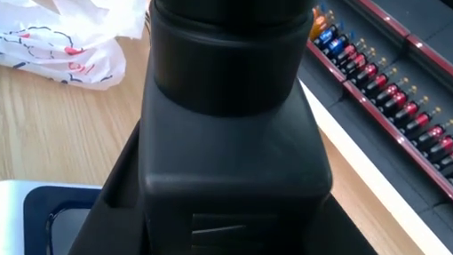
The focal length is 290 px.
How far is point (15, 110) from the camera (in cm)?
21.7
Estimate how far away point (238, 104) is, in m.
0.068
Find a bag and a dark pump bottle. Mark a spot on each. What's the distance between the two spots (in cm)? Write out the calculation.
Bag: at (48, 37), depth ≈ 24.4 cm
Dark pump bottle: at (376, 85), depth ≈ 161.7 cm
Gap in the image plane ≈ 119.5 cm
Depth gap = 161.7 - 24.4 = 137.3 cm
Total distance = sqrt(gap in the image plane^2 + depth gap^2) = sqrt(119.5^2 + 137.3^2) = 182.0 cm
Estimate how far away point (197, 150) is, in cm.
6.4
